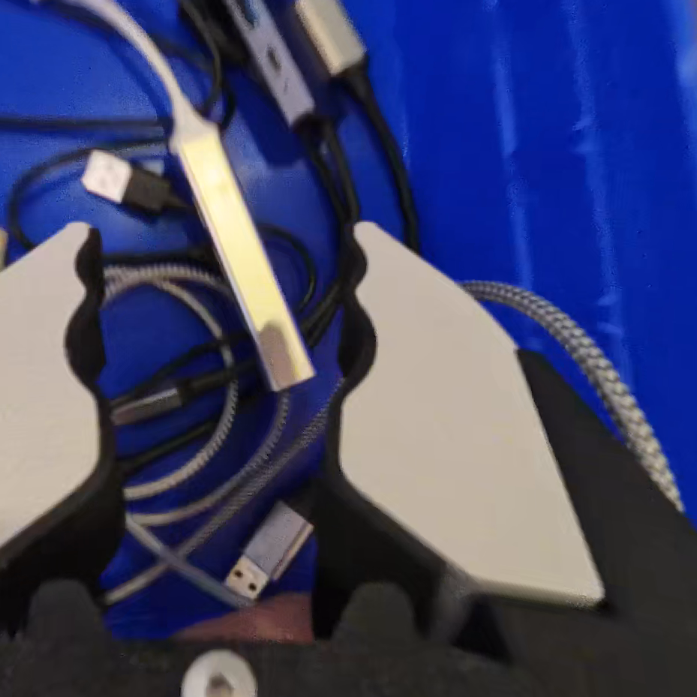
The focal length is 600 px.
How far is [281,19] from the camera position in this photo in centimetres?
18.7

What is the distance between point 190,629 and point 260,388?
0.078 m

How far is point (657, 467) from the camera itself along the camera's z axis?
0.119 metres

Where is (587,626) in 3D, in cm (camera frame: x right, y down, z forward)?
(2.1, 2.6, 6.7)

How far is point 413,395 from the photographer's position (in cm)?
8.8

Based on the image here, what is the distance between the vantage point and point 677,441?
160 mm

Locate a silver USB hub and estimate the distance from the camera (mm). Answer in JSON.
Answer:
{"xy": [243, 259], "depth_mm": 178}

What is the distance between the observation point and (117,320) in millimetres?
187

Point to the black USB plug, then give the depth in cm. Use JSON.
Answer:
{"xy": [126, 181], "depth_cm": 18.0}

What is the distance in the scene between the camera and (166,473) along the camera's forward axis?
0.194 meters

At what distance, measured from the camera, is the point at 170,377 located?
19.3 centimetres

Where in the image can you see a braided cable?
(232, 414)

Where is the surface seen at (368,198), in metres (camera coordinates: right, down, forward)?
(0.005, -0.057, 0.226)

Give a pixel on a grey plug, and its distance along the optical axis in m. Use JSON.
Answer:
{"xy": [328, 29], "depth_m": 0.209}

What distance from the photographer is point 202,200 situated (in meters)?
0.176
